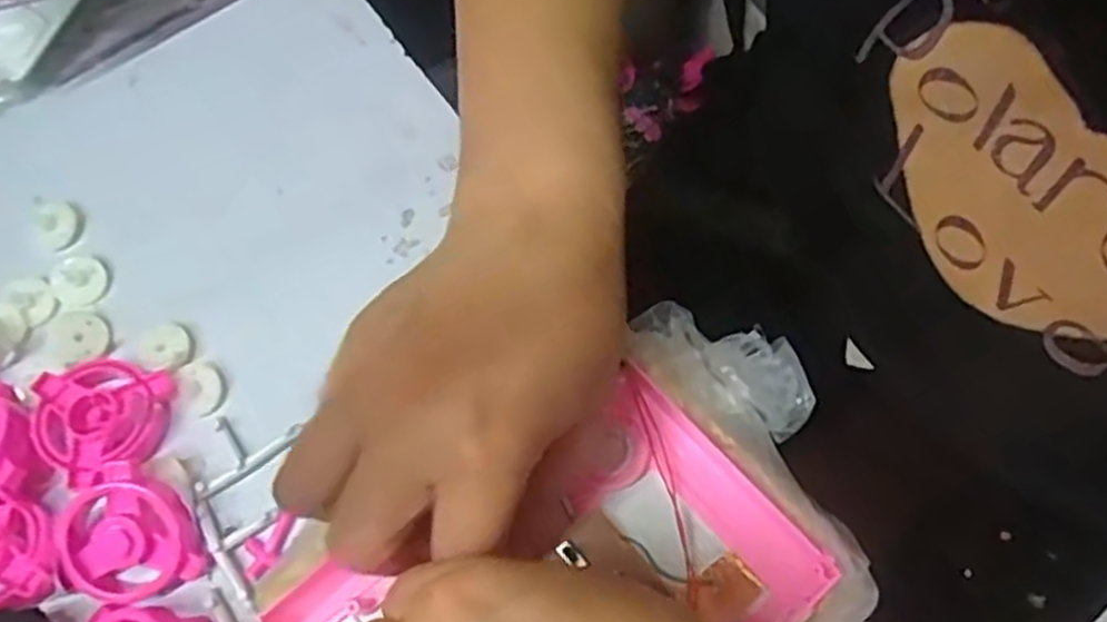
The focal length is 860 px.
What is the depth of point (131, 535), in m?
0.333
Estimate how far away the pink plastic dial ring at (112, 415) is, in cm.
35.7
